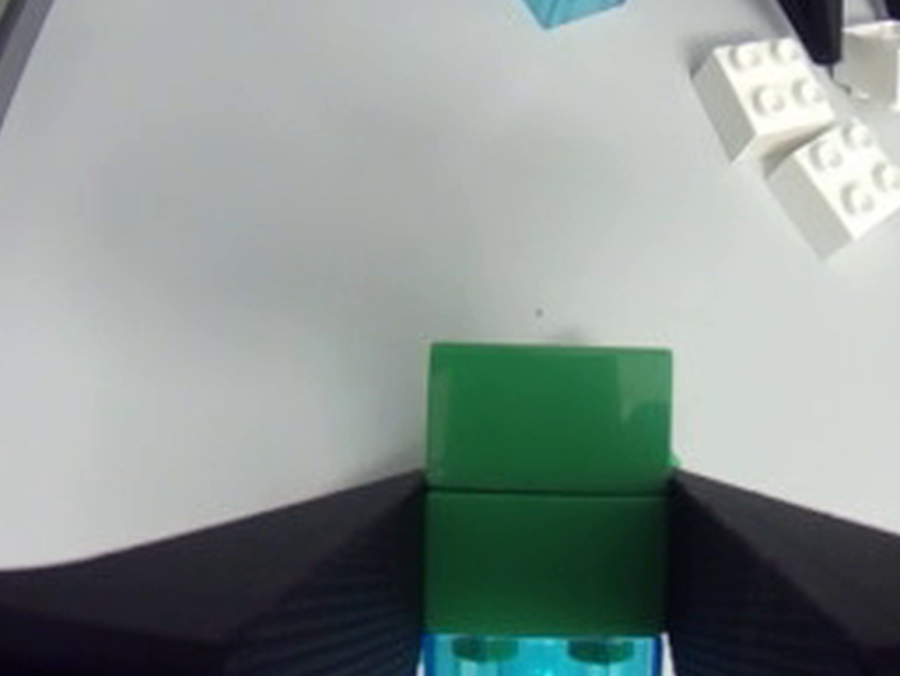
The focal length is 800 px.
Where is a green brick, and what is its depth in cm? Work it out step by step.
Position in the image: (551, 467)
Edges: (428, 420), (670, 420)
Size in pixels = 670 - 428 = 242 px
Actual size: about 3.1 cm
Distance from the camera = focal length * actual size / size in pixels = 800 * 3.1 / 242 = 10.2 cm
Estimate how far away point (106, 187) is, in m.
0.20
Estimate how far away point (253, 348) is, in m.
0.19
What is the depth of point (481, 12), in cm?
24.0
